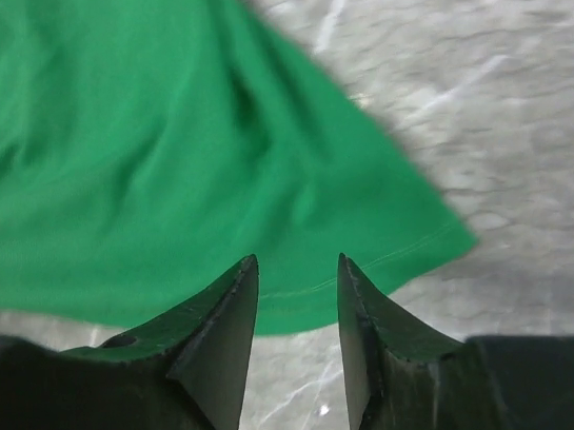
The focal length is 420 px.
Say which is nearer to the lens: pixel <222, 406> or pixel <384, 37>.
Pixel <222, 406>

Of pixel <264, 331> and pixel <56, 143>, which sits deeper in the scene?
Pixel <56, 143>

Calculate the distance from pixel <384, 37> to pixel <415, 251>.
Approximately 4.2 in

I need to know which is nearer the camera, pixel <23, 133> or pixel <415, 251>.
Pixel <415, 251>

